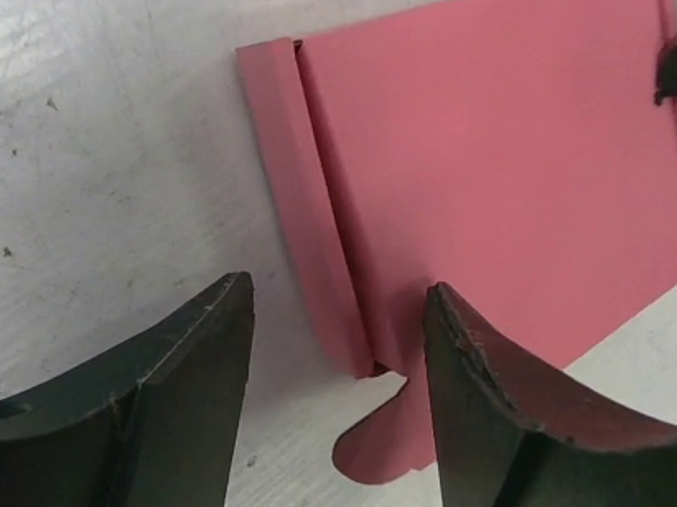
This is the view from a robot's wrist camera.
Let me know the depth of the surface at (275, 321).
Around 0.170 m.
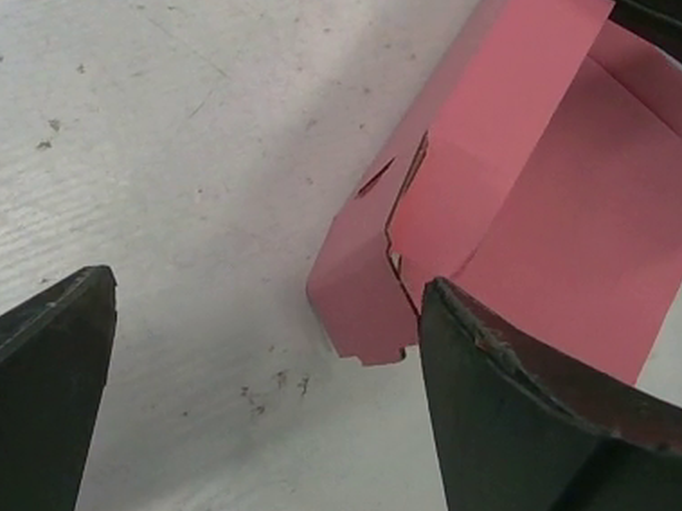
Let me know the depth of the surface at (168, 116).
Around 0.216 m.
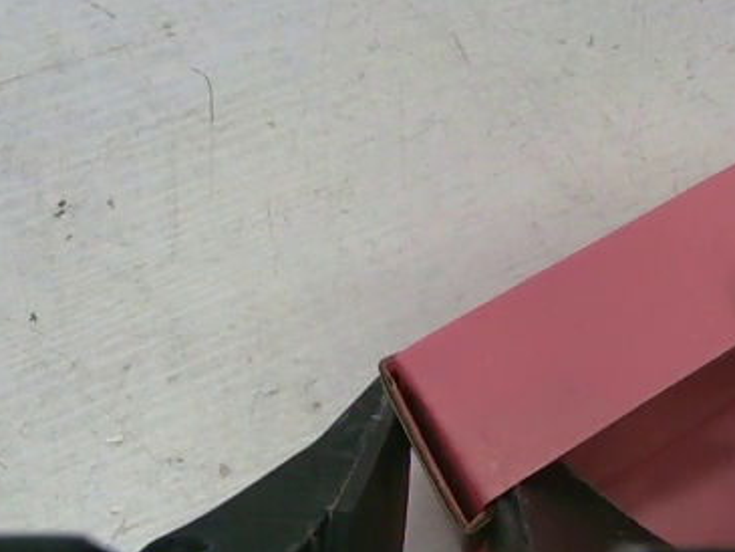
Let me know the depth of the surface at (325, 335).
Around 0.188 m.
